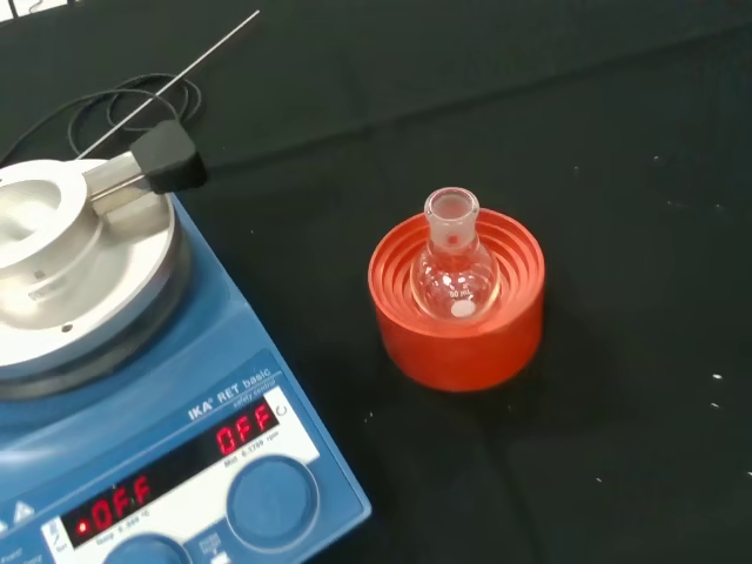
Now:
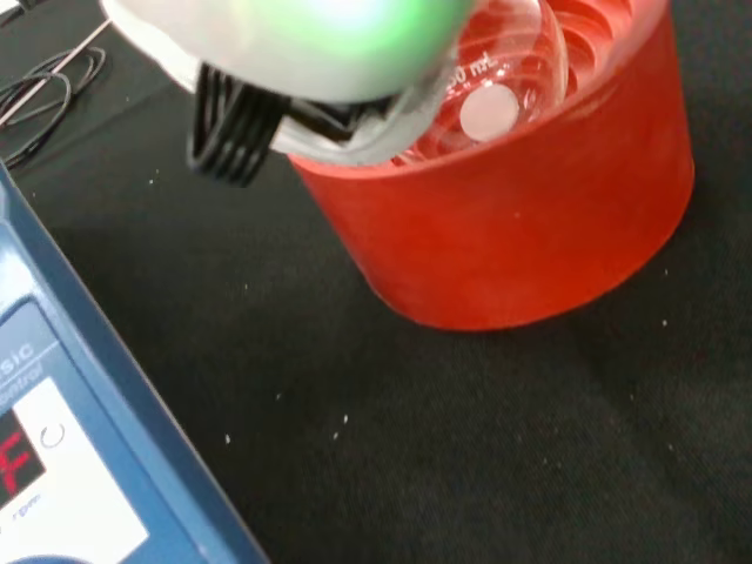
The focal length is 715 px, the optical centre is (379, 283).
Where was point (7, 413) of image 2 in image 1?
[261, 397]
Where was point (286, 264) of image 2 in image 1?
[342, 322]
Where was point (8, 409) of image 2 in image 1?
[261, 396]
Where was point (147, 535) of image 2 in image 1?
[319, 455]
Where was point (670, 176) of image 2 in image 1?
[529, 346]
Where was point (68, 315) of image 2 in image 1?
[284, 359]
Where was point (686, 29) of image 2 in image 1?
[562, 252]
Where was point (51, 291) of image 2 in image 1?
[275, 346]
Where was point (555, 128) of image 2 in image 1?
[489, 333]
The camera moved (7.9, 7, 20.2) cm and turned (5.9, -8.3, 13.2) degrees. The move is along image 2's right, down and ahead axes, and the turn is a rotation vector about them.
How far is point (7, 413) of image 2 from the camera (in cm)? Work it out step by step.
In image 1: (261, 397)
Lens distortion: small
With the camera's turn undone = (261, 397) rotated by (-5.9, 8.3, -13.2) degrees = (401, 484)
Disparity in x = 401 − 7 = 394 px
Pixels from centre = 401 − 379 = 22 px
Depth = (focal length × move right − pixels from centre × move ahead) ÷ disparity = (715 × 7.9 − 22 × 20.2) ÷ 394 = (5648.5 − 444.4) ÷ 394 = 5204.1 ÷ 394 = 13.2 cm
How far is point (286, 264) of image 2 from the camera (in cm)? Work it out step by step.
In image 1: (342, 322)
Lens distortion: small
With the camera's turn undone = (342, 322) rotated by (-5.9, 8.3, -13.2) degrees = (464, 392)
Disparity in x = 464 − 286 = 178 px
Pixels from centre = 464 − 379 = 85 px
Depth = (focal length × move right − pixels from centre × move ahead) ÷ disparity = (715 × 7.9 − 85 × 20.2) ÷ 178 = (5648.5 − 1717) ÷ 178 = 3931.5 ÷ 178 = 22.1 cm
